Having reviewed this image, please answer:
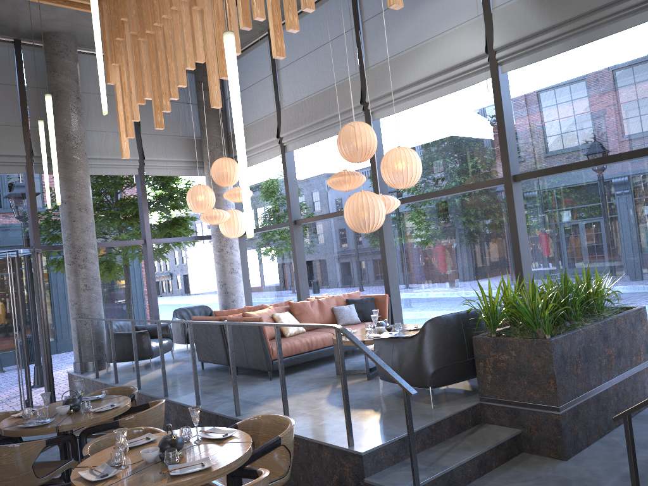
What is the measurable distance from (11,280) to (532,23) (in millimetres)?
7486

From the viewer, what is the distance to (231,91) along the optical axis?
275cm

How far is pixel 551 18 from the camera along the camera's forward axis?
5836 millimetres

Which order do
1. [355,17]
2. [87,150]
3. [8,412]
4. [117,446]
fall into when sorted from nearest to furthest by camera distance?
1. [117,446]
2. [8,412]
3. [355,17]
4. [87,150]

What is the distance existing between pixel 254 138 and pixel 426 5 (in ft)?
13.6

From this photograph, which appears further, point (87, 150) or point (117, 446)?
point (87, 150)

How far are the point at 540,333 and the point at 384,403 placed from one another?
1490 millimetres

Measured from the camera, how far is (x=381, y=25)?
7710 mm

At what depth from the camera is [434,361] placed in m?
4.68

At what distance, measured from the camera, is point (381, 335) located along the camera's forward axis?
16.6 feet

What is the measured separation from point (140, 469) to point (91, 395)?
2934mm

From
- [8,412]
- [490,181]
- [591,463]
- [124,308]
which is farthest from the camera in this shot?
[124,308]

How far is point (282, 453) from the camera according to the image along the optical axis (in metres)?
4.02

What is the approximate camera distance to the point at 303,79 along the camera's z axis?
9.05 meters

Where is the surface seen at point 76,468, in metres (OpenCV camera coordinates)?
(-1.53, 1.39, 3.46)

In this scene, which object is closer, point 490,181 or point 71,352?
point 490,181

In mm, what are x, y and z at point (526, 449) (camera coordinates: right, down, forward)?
(1588, 1618, 4395)

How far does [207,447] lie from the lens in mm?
3594

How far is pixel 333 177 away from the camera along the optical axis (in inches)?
258

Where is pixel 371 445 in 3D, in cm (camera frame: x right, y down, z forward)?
(33, 141, 392)

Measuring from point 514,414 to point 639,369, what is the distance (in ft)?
5.06

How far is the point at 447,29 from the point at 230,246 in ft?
18.2
